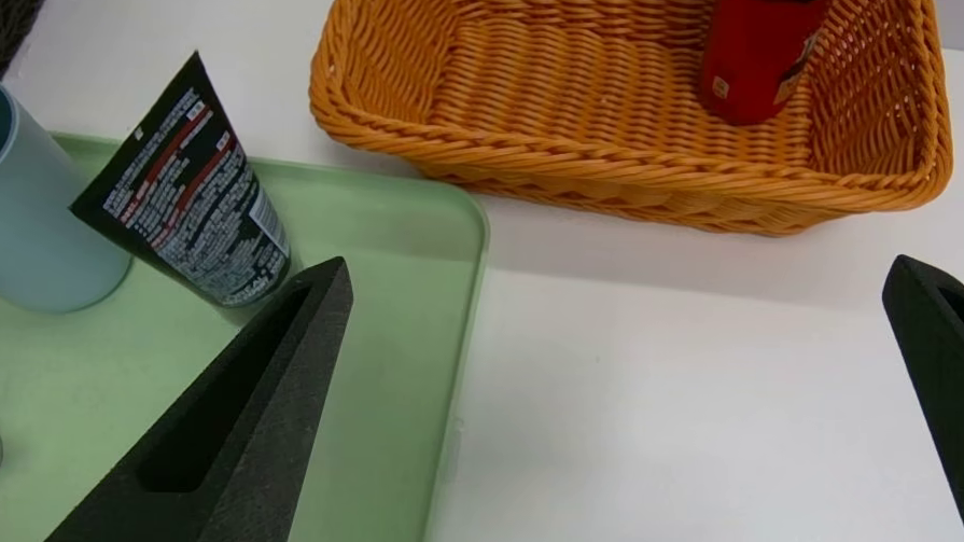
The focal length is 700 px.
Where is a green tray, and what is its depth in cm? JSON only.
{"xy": [68, 378], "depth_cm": 34.3}
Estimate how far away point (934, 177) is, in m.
0.309
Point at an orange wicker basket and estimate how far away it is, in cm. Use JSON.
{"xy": [508, 55], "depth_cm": 43.0}
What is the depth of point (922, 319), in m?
0.106
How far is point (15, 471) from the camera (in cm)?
32.2
